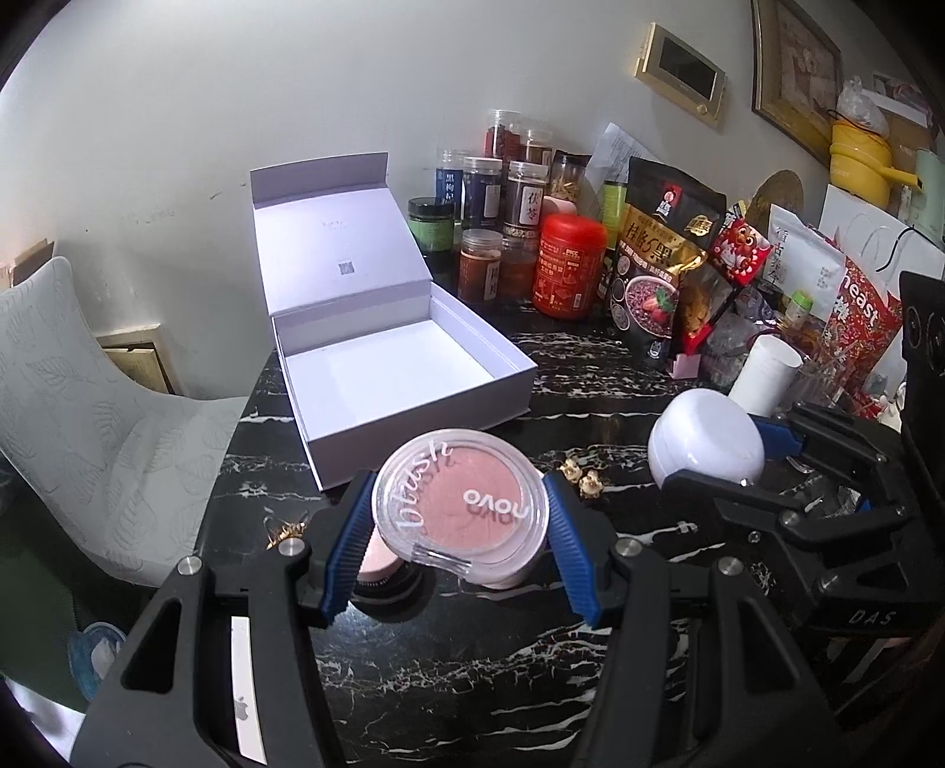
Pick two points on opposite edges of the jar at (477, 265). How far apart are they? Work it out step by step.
True size ≈ 5.9 cm
Opposite edges: (459, 264), (499, 268)
Apparent size = sqrt((499 - 459)^2 + (268 - 264)^2) = 40 px
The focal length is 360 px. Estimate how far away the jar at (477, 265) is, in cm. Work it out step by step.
Distance = focal length * true size / apparent size = 360 * 5.9 / 40 = 53.1 cm
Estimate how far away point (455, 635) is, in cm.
19.9
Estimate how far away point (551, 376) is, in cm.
44.0
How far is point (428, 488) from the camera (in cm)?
11.1
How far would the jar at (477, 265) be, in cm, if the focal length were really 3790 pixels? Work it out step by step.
Distance = focal length * true size / apparent size = 3790 * 5.9 / 40 = 559.0 cm
